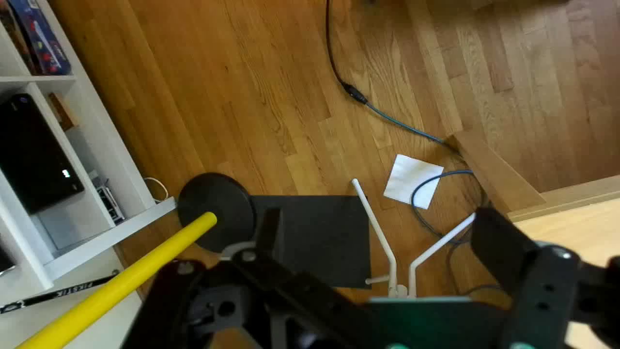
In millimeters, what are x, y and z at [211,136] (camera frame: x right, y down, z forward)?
(-416, -164, 1458)

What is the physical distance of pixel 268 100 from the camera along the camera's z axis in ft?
4.449

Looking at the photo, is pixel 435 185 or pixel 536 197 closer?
pixel 536 197

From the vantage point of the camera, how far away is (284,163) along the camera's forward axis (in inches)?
55.77

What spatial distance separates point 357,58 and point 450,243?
79.0 centimetres

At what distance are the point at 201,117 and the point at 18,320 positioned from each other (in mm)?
948

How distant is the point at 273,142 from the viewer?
4.600ft

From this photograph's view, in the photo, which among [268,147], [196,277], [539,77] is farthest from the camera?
[268,147]

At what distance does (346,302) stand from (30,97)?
4.675ft

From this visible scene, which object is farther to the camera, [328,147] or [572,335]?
[328,147]

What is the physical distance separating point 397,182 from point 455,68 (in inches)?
17.37

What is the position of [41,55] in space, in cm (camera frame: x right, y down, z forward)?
(-98.3, -43.8, 128.8)

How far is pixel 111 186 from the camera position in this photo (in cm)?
145.3

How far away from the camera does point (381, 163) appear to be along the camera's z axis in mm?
1330

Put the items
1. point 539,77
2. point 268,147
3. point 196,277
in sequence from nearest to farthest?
1. point 196,277
2. point 539,77
3. point 268,147

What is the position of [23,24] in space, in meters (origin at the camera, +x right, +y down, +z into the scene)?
(-1.009, -0.531, 1.244)

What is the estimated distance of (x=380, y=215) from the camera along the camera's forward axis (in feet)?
4.577

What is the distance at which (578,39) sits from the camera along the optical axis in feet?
3.605

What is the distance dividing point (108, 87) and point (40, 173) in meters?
0.483

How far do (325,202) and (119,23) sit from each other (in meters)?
1.087

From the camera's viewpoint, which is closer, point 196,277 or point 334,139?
point 196,277

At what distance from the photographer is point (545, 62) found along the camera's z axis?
1.134 metres

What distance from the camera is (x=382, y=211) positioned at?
1.388 m
